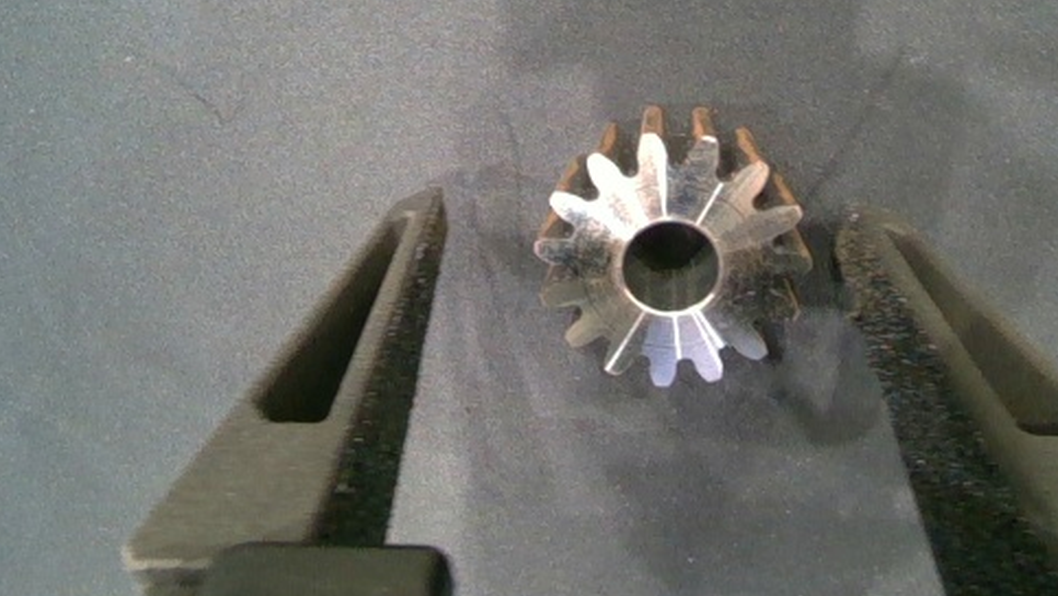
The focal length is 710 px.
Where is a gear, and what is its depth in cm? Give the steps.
Position in the image: (677, 259)
Opposite edges: (571, 308), (783, 184)
Size in the image = sqrt((783 - 571)^2 + (308 - 184)^2) = 246 px
Physical size: about 4.1 cm
Distance from the camera = focal length * physical size / size in the image = 710 * 4.1 / 246 = 11.8 cm
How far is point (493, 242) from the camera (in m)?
0.141
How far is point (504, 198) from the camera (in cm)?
13.7
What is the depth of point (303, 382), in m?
0.085
